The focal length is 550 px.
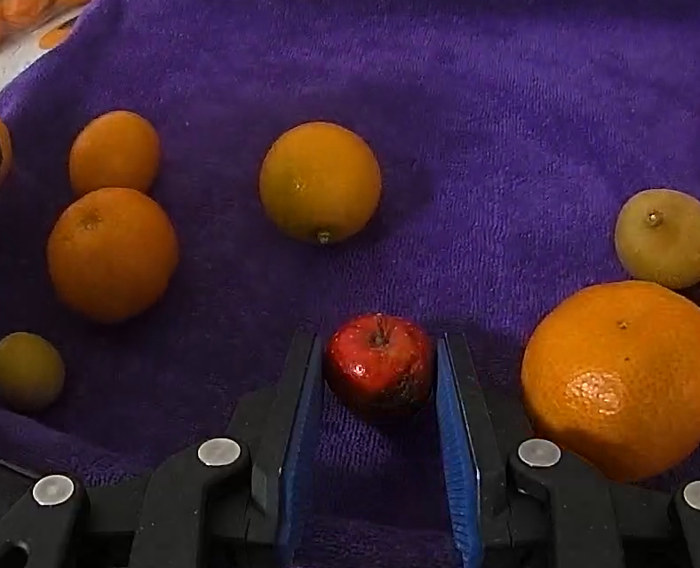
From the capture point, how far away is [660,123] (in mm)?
156

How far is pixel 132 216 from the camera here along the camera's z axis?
0.14 meters

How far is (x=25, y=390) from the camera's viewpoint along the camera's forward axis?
0.13 meters

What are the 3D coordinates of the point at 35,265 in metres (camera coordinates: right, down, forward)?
(-0.113, -0.003, 0.175)

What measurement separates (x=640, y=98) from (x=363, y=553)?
0.17 meters

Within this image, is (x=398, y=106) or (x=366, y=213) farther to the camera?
(x=398, y=106)

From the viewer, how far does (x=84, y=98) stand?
0.20 m

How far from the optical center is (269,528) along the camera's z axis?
0.234 ft

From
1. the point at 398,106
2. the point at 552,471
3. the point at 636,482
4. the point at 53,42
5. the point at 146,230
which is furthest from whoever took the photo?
the point at 53,42

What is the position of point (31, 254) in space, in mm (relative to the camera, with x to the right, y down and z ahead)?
(-116, -7, 176)

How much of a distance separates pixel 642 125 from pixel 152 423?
0.18 m

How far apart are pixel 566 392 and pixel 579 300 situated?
20 millimetres

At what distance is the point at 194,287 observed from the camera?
0.16 m

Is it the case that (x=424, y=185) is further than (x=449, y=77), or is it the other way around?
(x=449, y=77)

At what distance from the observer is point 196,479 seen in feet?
0.25

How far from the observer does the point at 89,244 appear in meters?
0.14

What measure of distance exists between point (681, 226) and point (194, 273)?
136mm

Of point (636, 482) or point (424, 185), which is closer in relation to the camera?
point (636, 482)

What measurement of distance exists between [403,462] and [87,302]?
9.5 centimetres

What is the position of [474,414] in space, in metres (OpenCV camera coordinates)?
(0.021, 0.023, 0.090)

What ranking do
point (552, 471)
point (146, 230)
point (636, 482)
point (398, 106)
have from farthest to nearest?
point (398, 106), point (146, 230), point (636, 482), point (552, 471)

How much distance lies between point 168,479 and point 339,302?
8.2cm

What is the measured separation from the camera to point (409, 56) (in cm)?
19.6
